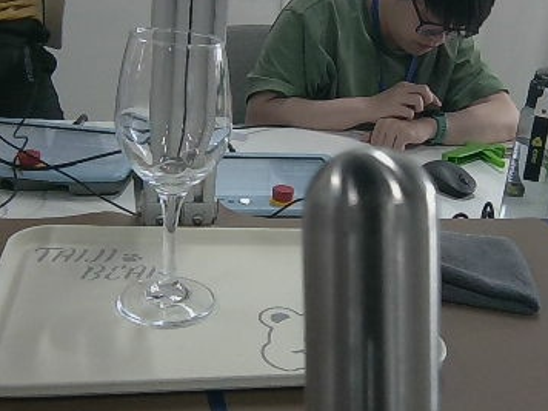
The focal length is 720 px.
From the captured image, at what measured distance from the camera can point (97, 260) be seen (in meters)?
0.587

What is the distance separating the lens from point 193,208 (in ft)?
2.153

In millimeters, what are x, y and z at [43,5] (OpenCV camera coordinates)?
(-517, -451, 1636)

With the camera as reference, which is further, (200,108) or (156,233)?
(156,233)

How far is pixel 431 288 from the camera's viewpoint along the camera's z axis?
0.317 feet

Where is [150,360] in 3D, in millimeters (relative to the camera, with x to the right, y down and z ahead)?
(-79, 99, 466)

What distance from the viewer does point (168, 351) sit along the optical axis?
478 millimetres

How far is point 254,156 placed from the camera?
3.688 ft

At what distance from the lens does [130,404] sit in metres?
0.428

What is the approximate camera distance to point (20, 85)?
1439 millimetres

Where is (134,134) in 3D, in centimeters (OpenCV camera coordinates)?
(-8.9, -4.6, 46.5)

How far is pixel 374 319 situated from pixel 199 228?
549mm

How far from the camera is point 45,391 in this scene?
0.421 metres

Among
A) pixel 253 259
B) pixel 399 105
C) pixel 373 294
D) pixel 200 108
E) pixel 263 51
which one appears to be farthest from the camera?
pixel 263 51

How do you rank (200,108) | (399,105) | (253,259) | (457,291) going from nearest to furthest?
(200,108) < (457,291) < (253,259) < (399,105)

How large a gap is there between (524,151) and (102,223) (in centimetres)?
57.5

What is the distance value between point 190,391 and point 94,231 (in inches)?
8.74

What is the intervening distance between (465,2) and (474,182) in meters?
0.363

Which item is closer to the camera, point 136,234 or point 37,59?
point 136,234

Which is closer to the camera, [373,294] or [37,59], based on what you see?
[373,294]

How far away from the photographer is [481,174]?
1.243 metres

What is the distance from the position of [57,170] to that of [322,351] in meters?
0.930

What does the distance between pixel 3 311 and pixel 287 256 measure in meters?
0.233
